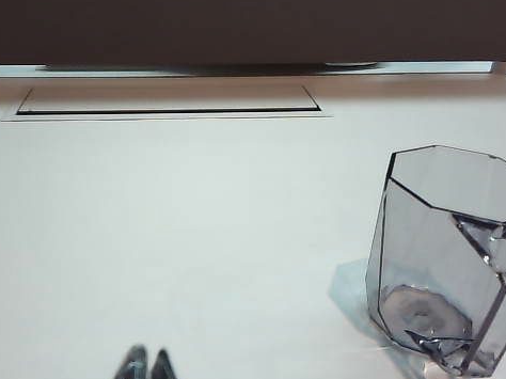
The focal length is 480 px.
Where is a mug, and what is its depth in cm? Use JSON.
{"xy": [451, 261], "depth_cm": 23.4}
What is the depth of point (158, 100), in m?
0.631
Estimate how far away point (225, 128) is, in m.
0.559
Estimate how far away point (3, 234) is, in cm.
38.3
